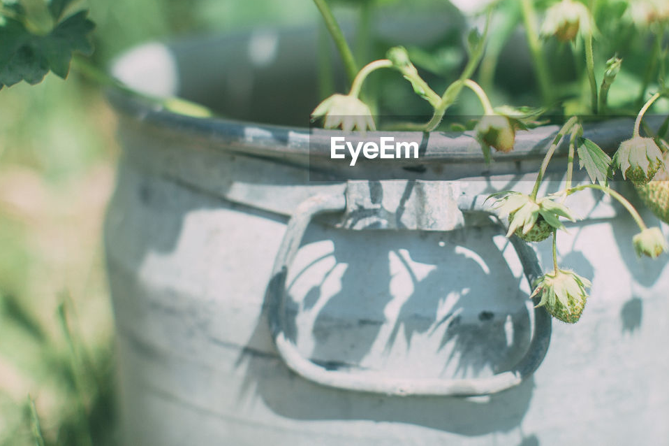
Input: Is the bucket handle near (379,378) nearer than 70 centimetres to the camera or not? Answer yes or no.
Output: yes
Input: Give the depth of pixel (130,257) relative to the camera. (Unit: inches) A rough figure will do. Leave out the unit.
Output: 17
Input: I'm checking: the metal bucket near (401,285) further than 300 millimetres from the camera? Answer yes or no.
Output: yes
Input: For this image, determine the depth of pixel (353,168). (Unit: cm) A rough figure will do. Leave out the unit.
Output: 39
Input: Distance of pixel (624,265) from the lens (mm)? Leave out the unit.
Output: 406
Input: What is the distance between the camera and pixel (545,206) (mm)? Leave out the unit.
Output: 349
